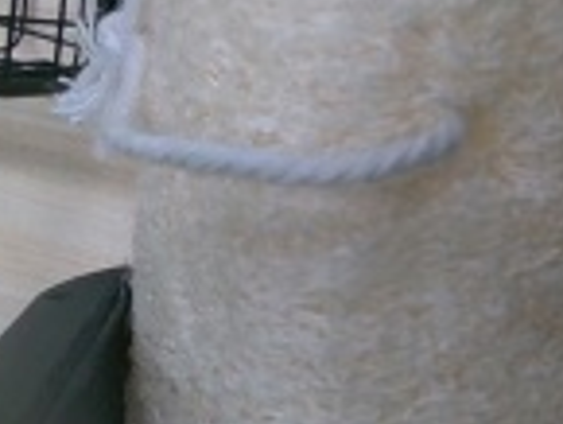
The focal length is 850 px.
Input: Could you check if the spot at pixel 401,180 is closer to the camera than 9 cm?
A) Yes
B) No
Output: A)
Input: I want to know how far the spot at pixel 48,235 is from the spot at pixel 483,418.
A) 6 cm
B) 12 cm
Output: B)
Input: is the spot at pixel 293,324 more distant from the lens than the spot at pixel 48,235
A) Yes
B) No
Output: B)
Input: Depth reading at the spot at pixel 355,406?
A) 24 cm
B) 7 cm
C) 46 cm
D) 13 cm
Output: B)
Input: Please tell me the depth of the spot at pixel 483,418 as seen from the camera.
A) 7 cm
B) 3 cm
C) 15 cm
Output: A)
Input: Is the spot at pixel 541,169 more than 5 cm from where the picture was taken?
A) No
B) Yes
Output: B)
